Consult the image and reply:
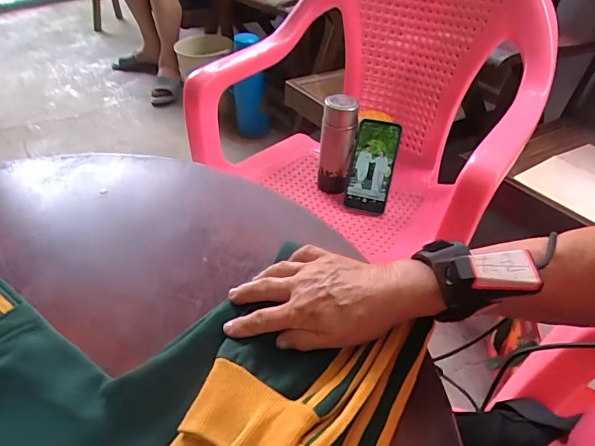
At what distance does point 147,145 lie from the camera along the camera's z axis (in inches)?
59.20

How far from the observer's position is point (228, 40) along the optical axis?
1.510 m

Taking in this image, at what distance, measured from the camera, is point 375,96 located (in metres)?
0.872

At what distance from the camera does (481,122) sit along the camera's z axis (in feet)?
3.892

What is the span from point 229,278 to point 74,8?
7.978ft

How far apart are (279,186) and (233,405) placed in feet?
1.796

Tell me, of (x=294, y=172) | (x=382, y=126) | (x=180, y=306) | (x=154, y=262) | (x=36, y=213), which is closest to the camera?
(x=180, y=306)

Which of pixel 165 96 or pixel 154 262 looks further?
pixel 165 96

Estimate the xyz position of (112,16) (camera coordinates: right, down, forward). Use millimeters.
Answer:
(-944, -1055, 2250)

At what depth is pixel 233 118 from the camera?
1.482m

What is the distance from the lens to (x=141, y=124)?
1.588 metres

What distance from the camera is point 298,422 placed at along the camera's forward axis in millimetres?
314

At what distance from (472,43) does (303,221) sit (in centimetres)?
47.0

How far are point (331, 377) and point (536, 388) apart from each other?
0.254 m

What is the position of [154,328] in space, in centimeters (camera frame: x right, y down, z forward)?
(-13.7, 10.1, 42.1)

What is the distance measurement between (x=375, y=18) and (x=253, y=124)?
79.8 centimetres

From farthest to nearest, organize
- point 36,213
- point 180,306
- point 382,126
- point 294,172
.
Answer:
point 294,172 → point 382,126 → point 36,213 → point 180,306

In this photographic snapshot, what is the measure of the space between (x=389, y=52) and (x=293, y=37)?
0.613 feet

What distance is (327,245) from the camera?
0.502 meters

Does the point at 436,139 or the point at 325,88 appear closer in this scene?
the point at 436,139

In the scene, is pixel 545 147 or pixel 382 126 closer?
pixel 382 126

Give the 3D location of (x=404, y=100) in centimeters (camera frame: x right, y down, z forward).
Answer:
(20.7, -23.7, 84.9)

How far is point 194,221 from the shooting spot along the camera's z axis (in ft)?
1.726
